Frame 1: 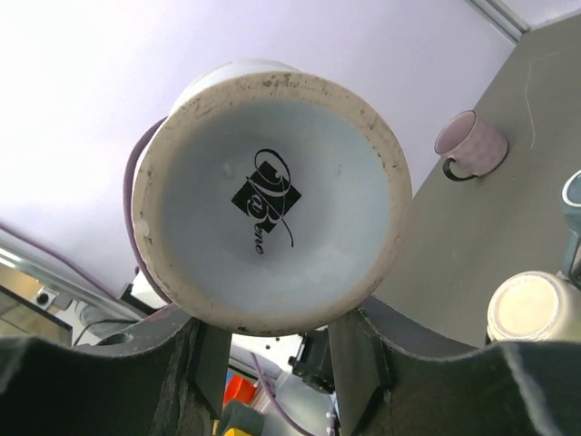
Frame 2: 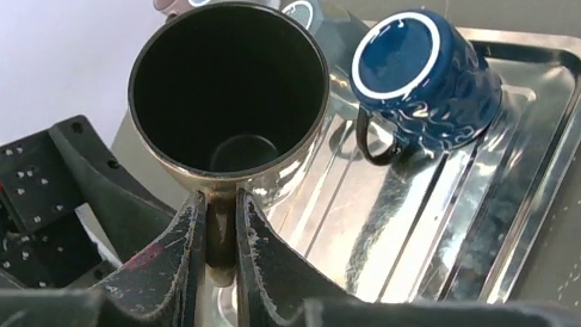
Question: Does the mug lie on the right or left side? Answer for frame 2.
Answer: right

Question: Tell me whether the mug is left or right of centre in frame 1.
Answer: right

